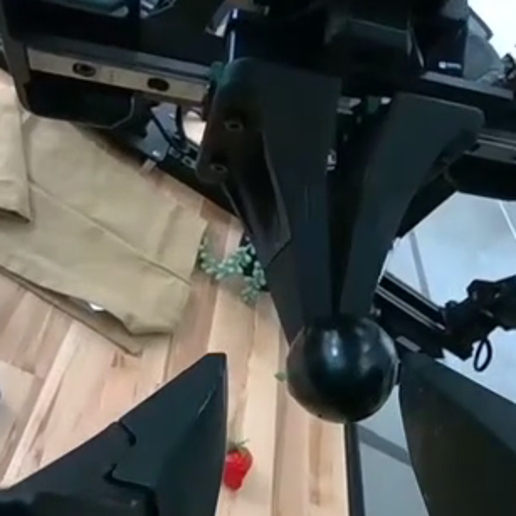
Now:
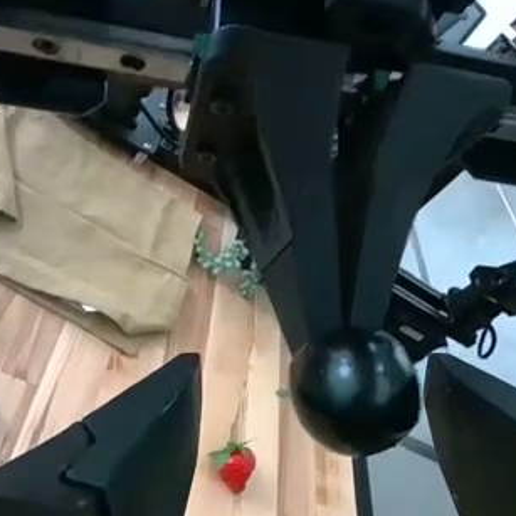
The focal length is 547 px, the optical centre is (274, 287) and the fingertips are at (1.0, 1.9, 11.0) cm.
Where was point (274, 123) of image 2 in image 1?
[278, 139]
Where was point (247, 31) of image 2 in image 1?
[257, 63]
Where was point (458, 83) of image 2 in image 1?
[435, 109]
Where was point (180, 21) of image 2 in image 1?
[200, 50]
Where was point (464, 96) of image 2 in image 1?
[441, 121]
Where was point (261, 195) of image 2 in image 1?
[265, 201]
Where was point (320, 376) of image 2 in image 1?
[312, 351]
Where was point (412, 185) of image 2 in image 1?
[398, 195]
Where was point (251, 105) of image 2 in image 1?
[258, 123]
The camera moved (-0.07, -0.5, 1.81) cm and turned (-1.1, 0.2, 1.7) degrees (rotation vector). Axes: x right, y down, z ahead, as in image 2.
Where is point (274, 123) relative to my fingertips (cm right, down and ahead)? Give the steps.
Same point in image 1: (278, 139)
Lens distortion: small
With the camera's turn undone = (278, 139) rotated by (1.1, -0.2, -1.7) degrees = (272, 128)
Shift in y = 128 − 123 = 5 px, too small to triangulate
Estimated depth ≈ 11.7 cm
Right of the camera = (x − centre x) × depth ÷ focal length = (274 − 274) × 11.7 ÷ 547 = 0.0 cm
Down from the camera = (y − centre y) × depth ÷ focal length = (123 − 287) × 11.7 ÷ 547 = -3.5 cm
Offset = (right, down, depth) − fingertips = (0.0, -3.5, 11.7) − (1.0, 1.9, 11.0) = (-1.0, -5.4, 0.7) cm
If I closed now, would that point be between the fingertips? no
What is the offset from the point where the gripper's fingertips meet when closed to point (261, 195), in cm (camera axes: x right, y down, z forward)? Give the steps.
Same point in image 1: (265, 201)
Lens distortion: small
With the camera's turn undone = (265, 201) rotated by (1.1, -0.2, -1.7) degrees = (260, 191)
Shift in y = 191 − 195 = -4 px, too small to triangulate
Estimated depth ≈ 13.1 cm
Right of the camera = (x − centre x) × depth ÷ focal length = (261 − 274) × 13.1 ÷ 547 = -0.3 cm
Down from the camera = (y − centre y) × depth ÷ focal length = (195 − 287) × 13.1 ÷ 547 = -2.2 cm
Offset = (right, down, depth) − fingertips = (-0.3, -2.2, 13.1) − (1.0, 1.9, 11.0) = (-1.3, -4.1, 2.1) cm
If I closed now, would that point be between the fingertips? no
